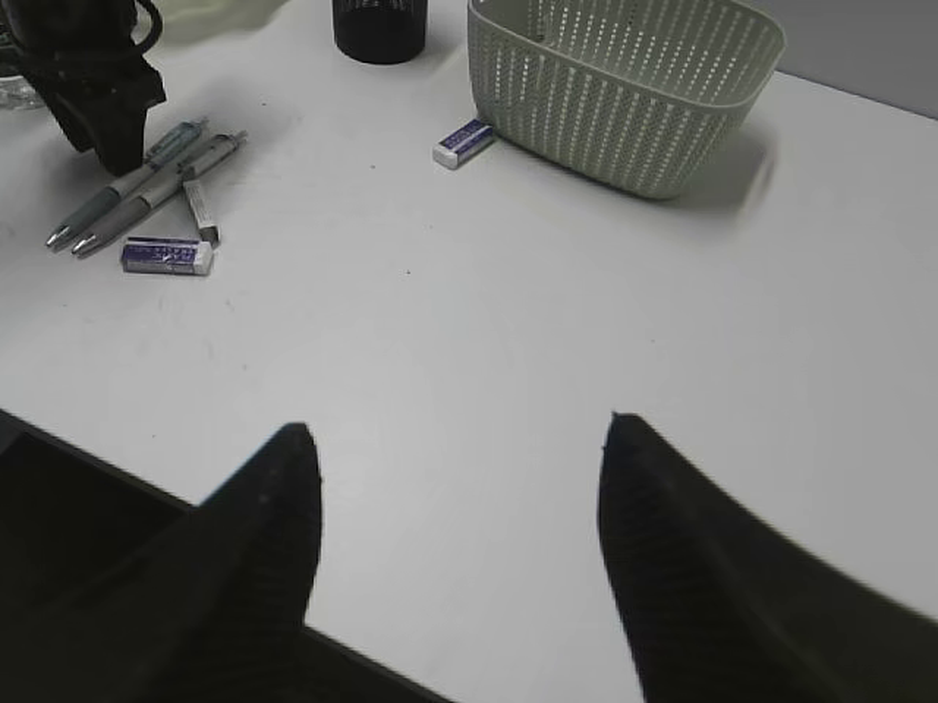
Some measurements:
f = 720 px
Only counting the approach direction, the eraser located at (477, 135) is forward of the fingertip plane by 0.437 m.
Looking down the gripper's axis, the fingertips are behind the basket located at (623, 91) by 0.367 m.
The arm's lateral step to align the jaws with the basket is 0.106 m to the right.
